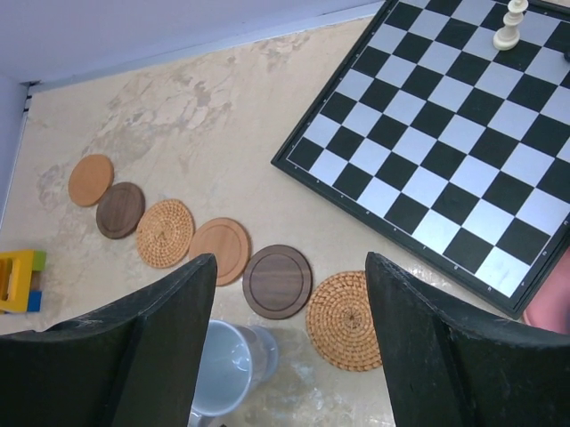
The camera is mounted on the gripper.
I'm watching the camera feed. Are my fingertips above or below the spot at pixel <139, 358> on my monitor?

Above.

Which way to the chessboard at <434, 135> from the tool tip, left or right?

Right.

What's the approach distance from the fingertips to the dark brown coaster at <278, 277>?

0.134 m.

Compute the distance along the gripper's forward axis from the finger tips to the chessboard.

0.237 m.

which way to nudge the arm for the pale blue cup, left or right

Left.

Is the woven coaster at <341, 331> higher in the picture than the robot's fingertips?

No.

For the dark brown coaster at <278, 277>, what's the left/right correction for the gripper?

Left 0.015 m.

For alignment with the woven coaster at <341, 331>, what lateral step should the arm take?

Right 0.056 m.

